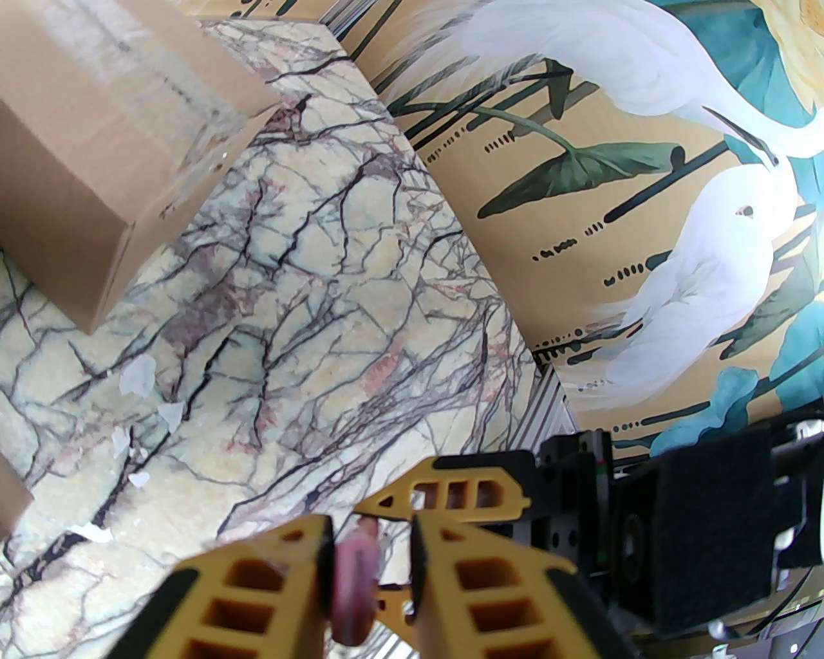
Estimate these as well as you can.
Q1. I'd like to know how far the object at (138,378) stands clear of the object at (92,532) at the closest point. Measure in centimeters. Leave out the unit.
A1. 9.9

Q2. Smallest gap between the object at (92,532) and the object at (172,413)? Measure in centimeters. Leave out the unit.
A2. 9.3

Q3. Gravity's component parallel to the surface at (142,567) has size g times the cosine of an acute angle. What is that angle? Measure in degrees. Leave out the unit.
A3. 90

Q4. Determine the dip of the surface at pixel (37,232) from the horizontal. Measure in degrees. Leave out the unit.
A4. 88

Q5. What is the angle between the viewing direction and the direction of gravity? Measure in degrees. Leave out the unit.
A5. 50

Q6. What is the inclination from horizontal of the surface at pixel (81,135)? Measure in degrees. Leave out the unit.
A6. 10

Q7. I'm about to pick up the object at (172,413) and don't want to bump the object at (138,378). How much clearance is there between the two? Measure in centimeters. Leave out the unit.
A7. 1.2

